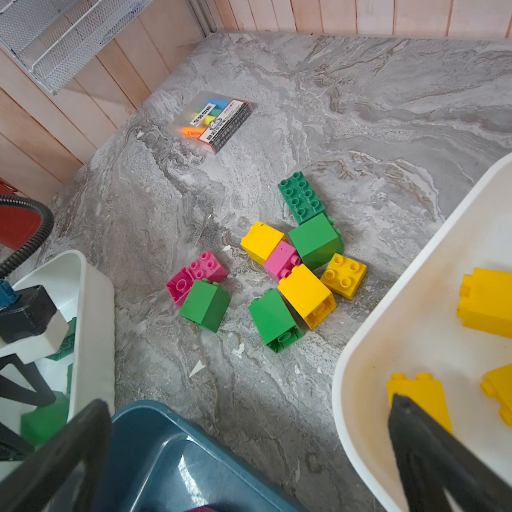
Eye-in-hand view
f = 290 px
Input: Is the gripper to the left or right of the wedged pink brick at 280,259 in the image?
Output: Left
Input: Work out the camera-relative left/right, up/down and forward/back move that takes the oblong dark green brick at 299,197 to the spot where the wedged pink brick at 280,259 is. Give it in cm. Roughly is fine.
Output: Left: 3 cm, down: 6 cm, back: 4 cm
